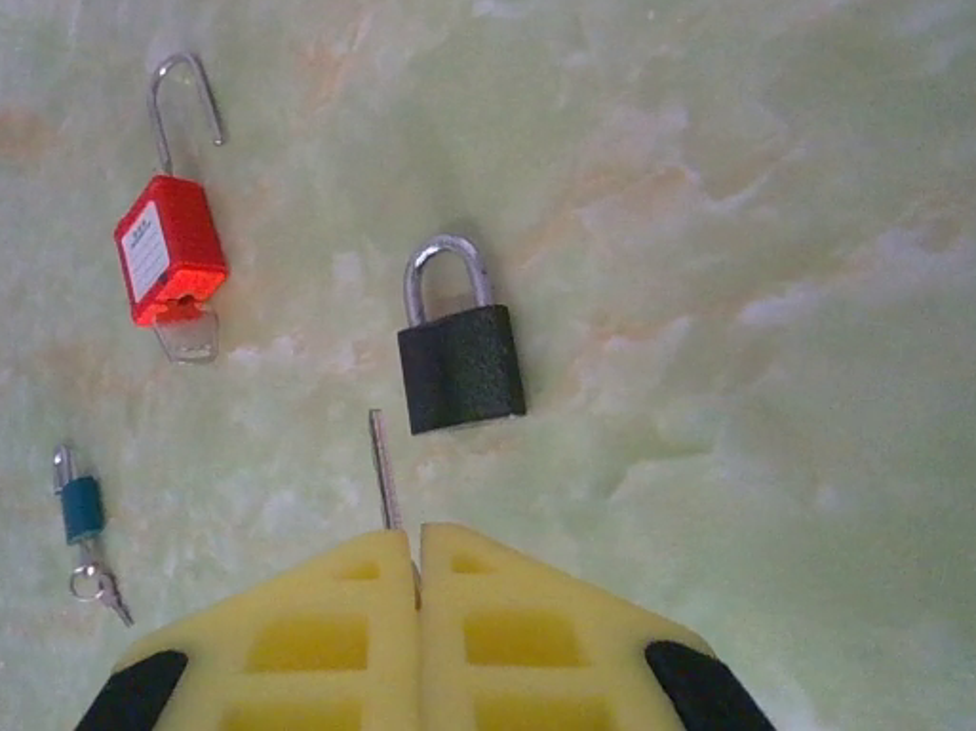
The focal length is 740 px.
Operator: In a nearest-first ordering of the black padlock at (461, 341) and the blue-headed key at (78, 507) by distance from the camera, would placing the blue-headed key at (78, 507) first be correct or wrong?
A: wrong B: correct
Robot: A
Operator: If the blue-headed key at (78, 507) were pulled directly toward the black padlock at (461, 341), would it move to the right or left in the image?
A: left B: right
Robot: B
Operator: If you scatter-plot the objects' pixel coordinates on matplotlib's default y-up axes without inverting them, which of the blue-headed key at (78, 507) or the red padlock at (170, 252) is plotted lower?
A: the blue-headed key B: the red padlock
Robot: B
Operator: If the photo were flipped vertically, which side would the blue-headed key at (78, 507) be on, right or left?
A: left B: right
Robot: A
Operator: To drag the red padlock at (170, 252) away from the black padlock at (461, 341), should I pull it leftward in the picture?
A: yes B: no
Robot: A
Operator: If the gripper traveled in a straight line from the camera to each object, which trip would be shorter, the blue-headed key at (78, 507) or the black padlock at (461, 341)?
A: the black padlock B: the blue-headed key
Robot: A
